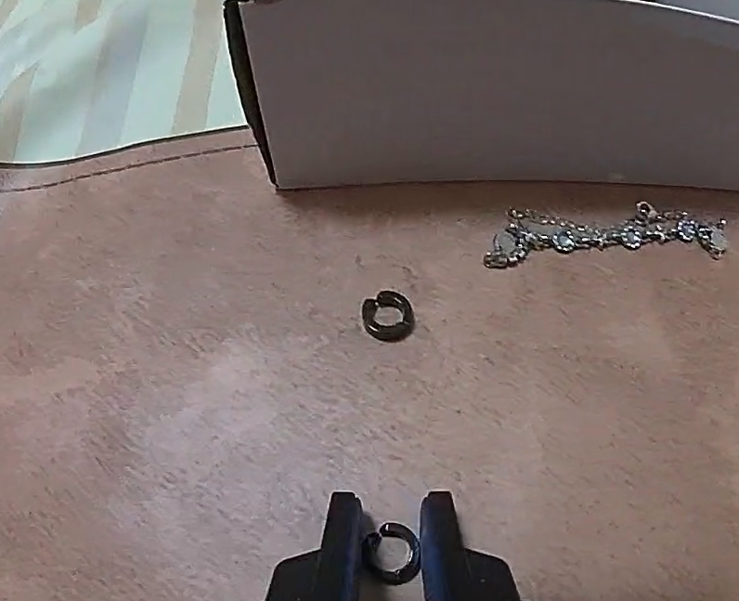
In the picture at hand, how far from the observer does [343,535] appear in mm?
100

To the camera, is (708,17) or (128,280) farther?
(128,280)

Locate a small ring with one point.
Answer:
(390, 552)

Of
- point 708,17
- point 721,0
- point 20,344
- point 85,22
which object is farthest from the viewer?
point 85,22

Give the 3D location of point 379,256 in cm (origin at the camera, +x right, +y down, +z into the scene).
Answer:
(0.3, -1.3, 16.5)

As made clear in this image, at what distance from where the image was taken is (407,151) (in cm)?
16.6

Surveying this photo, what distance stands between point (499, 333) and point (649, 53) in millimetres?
89

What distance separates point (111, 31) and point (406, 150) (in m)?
0.163

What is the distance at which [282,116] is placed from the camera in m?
0.152

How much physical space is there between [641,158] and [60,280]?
0.628 feet

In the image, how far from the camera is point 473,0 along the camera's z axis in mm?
120

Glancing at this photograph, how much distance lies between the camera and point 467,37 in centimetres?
13.0

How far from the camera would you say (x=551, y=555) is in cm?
12.0

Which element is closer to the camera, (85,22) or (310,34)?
(310,34)

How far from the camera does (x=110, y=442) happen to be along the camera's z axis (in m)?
0.137

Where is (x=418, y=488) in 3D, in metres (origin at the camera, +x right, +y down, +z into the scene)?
(0.012, 0.044, 0.130)

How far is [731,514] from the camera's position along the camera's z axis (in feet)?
0.396

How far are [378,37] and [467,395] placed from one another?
0.093m

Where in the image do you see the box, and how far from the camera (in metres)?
(523,92), 0.146 metres
